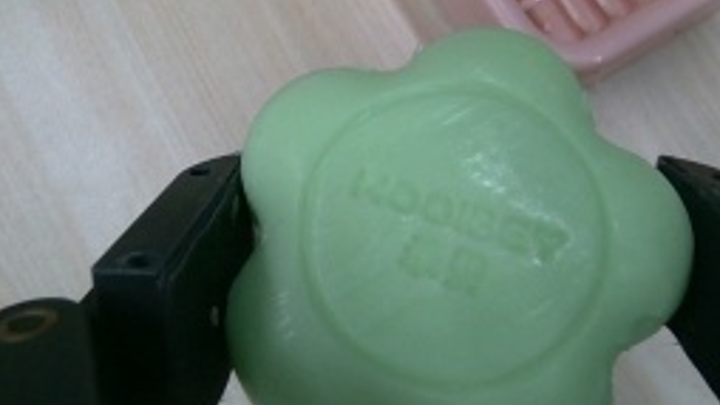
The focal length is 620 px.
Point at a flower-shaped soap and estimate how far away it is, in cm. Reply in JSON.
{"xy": [471, 259], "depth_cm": 7.1}
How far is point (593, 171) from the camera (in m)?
0.07
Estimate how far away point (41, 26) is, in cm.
18.7
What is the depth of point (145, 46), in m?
0.19
